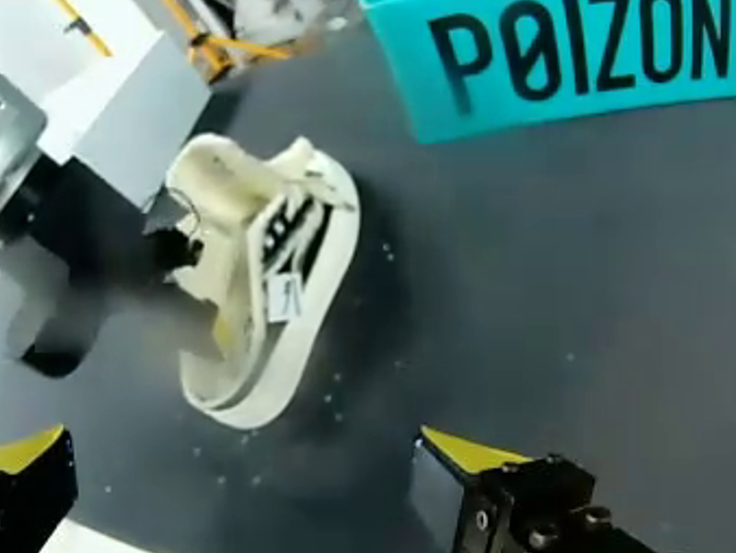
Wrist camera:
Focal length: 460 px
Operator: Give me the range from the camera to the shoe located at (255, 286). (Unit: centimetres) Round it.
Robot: Its depth is about 31 cm.
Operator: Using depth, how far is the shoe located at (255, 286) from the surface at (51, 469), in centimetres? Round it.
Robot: Around 24 cm.
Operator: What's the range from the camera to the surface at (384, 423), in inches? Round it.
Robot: Looks like 12 in.
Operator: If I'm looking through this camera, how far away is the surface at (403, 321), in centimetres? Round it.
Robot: It's roughly 34 cm from the lens.
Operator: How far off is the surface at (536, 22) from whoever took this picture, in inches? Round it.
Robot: Around 13 in.
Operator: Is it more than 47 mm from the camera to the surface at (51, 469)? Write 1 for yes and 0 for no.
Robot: 1
